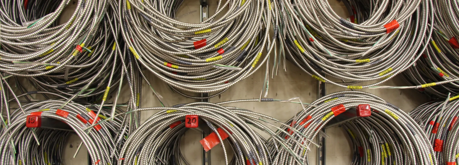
Quick one: depth of the red plastic tag at <213, 139> in m?
0.837 m

How far is the spot at pixel <426, 76> away from the red plastic tag at <213, 139> in m?
0.850 m

Could you estimate how far the spot at pixel <238, 34> is from the camera in m?
0.818 m

Checking: how far is the spot at pixel <426, 76> from my camera right now in m?
1.026 m

